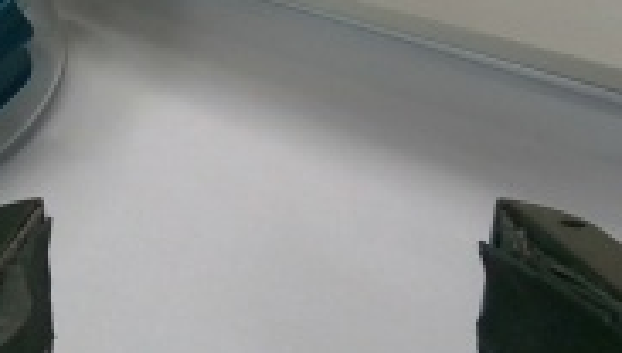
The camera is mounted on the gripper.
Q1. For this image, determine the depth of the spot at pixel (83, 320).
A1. 24.4 centimeters

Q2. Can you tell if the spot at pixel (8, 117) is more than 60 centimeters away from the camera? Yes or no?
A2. no

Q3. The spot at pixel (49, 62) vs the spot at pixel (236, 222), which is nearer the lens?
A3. the spot at pixel (236, 222)

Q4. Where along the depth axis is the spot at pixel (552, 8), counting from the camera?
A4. 26.6 centimeters

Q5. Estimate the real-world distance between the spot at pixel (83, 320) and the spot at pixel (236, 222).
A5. 6.3 centimeters

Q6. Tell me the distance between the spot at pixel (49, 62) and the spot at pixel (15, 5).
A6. 4.3 centimeters

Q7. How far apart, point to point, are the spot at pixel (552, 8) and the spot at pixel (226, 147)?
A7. 12.3 centimeters

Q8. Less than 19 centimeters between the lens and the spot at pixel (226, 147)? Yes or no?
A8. no

